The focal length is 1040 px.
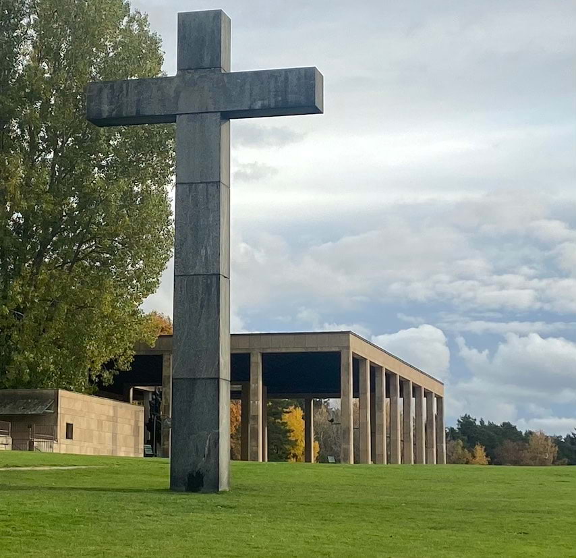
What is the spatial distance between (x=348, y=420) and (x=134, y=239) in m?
15.3

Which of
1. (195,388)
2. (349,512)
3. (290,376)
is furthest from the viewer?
(290,376)

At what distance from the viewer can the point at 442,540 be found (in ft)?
35.3

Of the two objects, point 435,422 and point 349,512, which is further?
point 435,422

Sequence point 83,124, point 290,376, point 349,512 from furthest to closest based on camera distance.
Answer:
point 290,376, point 83,124, point 349,512

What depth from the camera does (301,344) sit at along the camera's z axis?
49.6 meters

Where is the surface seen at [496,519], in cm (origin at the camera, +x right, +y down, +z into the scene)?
(258, 297, 1285)

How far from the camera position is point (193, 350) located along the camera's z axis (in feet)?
53.0

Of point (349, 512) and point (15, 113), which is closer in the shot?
point (349, 512)

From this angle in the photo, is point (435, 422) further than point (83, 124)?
Yes

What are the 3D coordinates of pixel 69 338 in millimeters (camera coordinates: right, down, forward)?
(-8070, 2188, 38375)

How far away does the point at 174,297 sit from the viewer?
53.3ft

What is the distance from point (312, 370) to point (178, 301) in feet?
140

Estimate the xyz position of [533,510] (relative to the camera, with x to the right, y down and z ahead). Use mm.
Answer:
(3349, 3152, 14180)

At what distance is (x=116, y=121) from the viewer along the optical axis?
17.6 metres

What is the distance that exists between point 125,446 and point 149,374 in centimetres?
1754

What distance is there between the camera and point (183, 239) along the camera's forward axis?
645 inches

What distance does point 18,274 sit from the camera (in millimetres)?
38219

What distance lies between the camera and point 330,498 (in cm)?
1516

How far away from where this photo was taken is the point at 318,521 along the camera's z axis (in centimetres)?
1211

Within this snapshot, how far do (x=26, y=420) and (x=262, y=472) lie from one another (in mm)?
17624

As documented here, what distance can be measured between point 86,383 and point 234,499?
26836 millimetres

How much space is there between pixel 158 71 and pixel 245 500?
27856 mm
